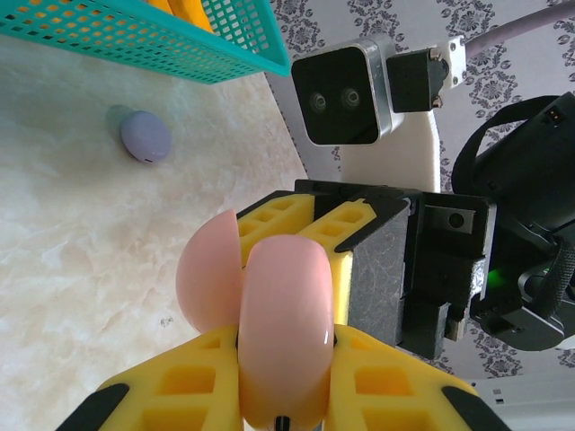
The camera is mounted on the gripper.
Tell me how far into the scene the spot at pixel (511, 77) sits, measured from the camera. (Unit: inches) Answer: approximately 22.7 inches
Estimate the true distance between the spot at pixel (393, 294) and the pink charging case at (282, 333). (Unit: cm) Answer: approximately 7.3 centimeters
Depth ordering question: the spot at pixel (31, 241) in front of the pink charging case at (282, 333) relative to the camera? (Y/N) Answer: N
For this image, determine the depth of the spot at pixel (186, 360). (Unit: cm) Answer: approximately 7.4 centimeters
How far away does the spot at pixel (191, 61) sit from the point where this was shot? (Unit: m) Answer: approximately 0.361 meters
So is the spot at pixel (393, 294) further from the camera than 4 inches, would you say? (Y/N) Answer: Y
